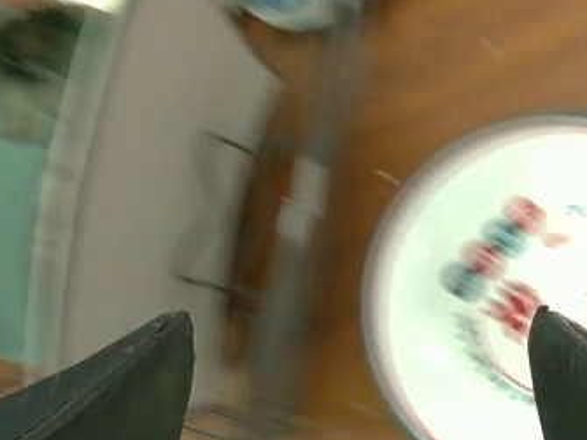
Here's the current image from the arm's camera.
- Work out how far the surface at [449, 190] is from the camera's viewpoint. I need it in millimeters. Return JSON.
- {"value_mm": 379}
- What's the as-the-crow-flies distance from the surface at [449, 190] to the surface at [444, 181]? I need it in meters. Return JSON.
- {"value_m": 0.006}
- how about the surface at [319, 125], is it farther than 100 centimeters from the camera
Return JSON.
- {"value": false}
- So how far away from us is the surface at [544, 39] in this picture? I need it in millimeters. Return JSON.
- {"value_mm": 382}
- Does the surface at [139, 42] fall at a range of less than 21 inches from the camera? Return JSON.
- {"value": true}
